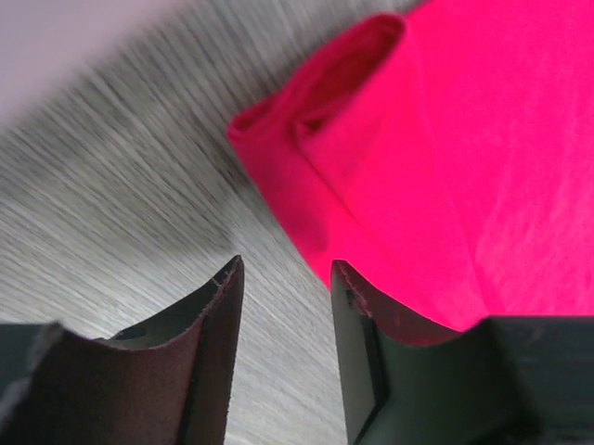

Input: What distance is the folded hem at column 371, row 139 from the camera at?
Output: 15.4 centimetres
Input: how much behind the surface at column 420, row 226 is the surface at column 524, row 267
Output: 7.3 centimetres
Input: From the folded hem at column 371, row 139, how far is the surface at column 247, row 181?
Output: 5.5 centimetres
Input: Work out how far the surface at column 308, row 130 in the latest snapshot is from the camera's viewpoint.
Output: 14.1 centimetres
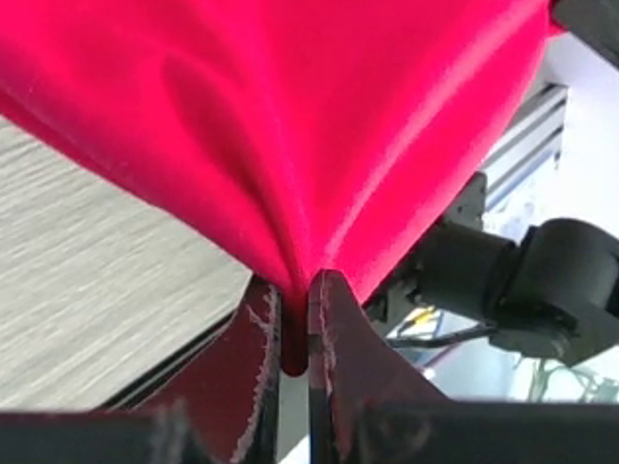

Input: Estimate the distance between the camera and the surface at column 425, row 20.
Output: 20.8 centimetres
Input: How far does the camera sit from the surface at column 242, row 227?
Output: 14.3 centimetres
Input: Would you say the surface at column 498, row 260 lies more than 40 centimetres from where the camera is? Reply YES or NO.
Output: YES
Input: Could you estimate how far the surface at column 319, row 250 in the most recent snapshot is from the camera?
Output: 14.4 centimetres
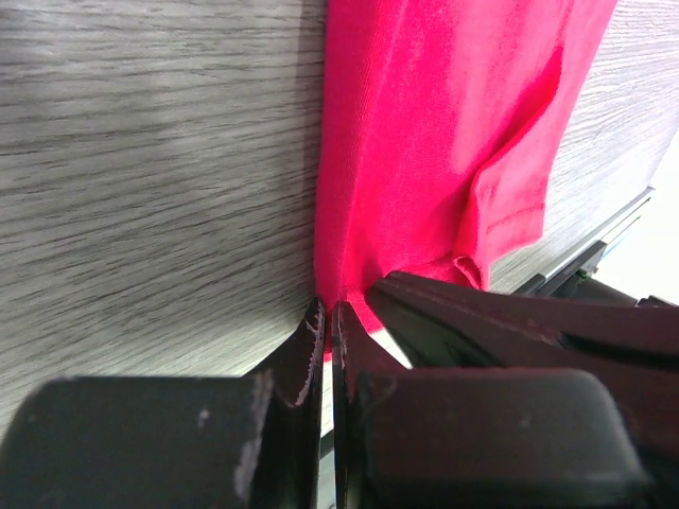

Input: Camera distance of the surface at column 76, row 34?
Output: 6.9 centimetres
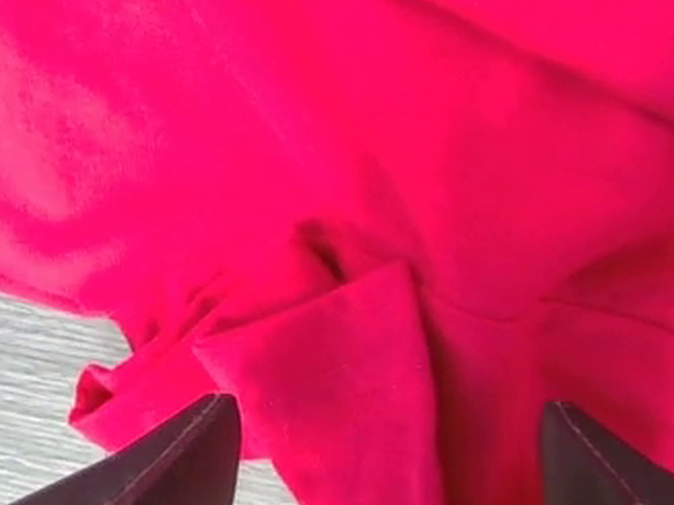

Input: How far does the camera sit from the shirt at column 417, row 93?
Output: 16.6 centimetres
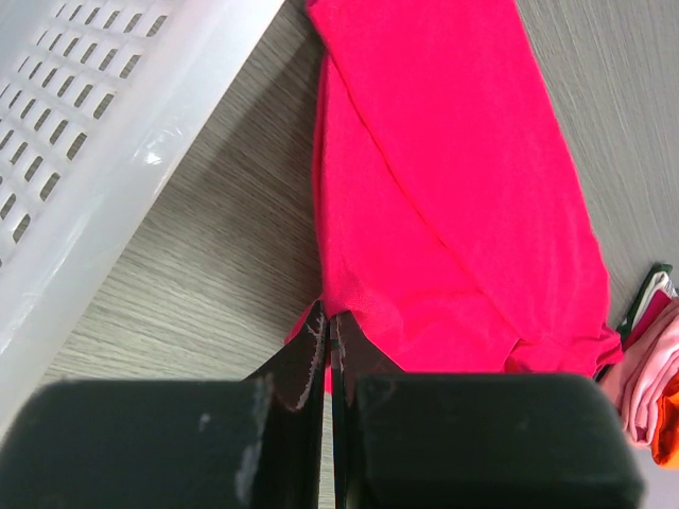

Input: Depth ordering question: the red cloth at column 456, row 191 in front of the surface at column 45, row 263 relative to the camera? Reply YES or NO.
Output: NO
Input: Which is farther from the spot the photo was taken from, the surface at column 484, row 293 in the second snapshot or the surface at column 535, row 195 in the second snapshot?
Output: The surface at column 535, row 195 in the second snapshot
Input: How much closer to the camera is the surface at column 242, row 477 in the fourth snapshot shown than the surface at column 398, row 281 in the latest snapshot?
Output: 6.8 centimetres
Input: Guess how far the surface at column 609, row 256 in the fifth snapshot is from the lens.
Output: 50.9 centimetres
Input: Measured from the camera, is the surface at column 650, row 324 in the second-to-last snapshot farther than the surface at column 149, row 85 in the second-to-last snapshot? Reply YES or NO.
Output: NO
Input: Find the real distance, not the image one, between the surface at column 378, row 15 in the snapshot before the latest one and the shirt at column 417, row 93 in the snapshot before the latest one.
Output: 1.8 centimetres
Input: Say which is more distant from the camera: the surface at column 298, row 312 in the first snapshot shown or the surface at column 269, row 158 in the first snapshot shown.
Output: The surface at column 298, row 312 in the first snapshot shown
